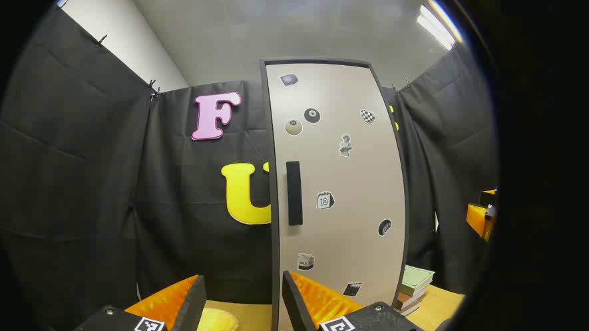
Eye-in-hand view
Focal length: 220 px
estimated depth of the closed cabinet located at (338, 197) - 508 mm.
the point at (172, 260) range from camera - 792 mm.
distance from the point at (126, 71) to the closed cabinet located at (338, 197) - 1428 mm.
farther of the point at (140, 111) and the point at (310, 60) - The point at (140, 111).
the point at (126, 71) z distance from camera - 899 mm.
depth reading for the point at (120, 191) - 818 mm.
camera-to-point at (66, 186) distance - 483 mm.
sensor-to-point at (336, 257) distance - 464 mm.
